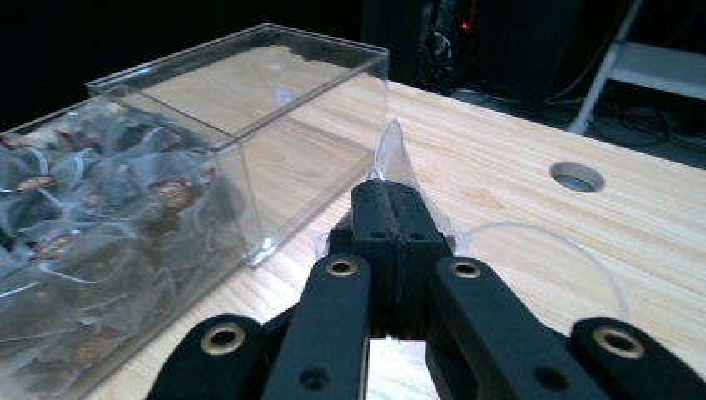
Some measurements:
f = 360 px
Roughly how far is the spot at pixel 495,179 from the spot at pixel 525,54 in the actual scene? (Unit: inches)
approx. 57.8 in
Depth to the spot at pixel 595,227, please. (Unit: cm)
approx. 30.8 cm
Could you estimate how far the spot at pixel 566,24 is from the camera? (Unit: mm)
approx. 1315 mm
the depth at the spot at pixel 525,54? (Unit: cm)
approx. 154.9 cm
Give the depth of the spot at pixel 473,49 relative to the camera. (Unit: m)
approx. 1.866 m
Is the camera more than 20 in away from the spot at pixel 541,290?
no
